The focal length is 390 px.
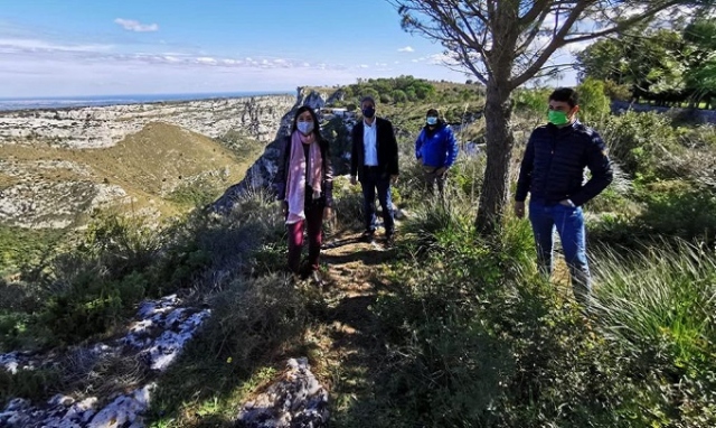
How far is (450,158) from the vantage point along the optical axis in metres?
5.57

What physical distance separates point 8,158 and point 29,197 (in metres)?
13.9

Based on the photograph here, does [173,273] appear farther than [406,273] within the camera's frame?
Yes

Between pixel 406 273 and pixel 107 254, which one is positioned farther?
pixel 107 254

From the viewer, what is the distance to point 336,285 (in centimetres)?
409

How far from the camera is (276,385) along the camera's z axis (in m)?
2.68

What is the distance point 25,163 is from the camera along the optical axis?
64500 mm

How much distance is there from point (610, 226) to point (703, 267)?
6.37 feet

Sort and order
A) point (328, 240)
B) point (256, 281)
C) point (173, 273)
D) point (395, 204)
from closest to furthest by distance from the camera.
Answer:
point (256, 281), point (173, 273), point (328, 240), point (395, 204)

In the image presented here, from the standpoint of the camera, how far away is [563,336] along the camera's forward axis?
7.28 feet

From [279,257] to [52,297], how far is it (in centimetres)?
214

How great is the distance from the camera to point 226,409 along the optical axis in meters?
2.55

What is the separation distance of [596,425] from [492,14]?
329 cm

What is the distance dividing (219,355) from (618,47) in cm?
429

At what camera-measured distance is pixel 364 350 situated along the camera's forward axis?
308cm

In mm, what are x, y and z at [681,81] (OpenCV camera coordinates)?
(2765, -1132, 3346)

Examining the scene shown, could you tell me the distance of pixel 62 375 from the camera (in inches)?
112

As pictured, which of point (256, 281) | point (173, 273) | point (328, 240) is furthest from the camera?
point (328, 240)

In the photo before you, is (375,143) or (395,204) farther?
(395,204)

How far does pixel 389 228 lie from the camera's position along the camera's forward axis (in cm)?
507

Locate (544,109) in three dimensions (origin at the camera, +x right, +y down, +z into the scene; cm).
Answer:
(404, -227, 850)

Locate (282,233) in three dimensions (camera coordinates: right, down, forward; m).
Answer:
(-1.01, 0.26, 5.23)

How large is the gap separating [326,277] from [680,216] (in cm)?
381
